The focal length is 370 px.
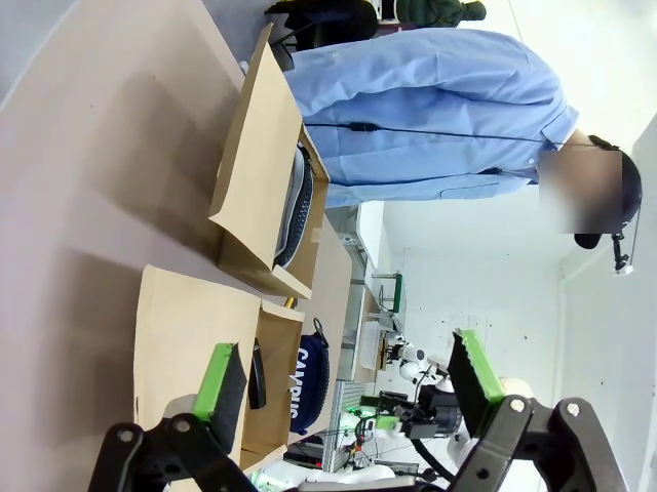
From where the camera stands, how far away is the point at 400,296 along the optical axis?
258.8 centimetres

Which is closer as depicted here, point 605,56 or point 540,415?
point 540,415

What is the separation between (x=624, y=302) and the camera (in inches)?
77.95

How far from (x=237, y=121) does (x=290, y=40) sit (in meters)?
2.268

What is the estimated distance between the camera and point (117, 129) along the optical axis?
311 mm

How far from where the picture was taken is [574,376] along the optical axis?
2.419m

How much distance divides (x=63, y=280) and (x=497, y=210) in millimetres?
3181

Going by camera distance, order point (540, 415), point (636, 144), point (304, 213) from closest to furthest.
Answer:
point (540, 415)
point (304, 213)
point (636, 144)

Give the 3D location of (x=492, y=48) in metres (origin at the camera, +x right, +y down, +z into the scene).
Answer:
(0.315, -0.391, 0.594)

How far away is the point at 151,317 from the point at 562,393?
3294 mm

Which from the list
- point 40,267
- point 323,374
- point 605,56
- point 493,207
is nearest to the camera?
point 40,267

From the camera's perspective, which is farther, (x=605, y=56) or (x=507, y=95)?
(x=605, y=56)

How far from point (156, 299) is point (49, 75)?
21.7 centimetres

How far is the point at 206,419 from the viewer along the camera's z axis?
93mm

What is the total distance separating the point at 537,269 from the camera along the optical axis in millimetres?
3259

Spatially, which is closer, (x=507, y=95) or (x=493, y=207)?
(x=507, y=95)

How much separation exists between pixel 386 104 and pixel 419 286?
3.107 meters

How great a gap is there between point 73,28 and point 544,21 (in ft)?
8.020

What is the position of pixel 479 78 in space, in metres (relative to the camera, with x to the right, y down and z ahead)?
(0.286, -0.327, 0.612)

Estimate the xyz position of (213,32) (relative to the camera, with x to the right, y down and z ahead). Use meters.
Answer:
(-0.159, -0.302, 0.434)

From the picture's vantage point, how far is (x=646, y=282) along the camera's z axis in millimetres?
1767

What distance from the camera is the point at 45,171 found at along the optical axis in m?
0.238

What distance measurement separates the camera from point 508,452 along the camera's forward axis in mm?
72
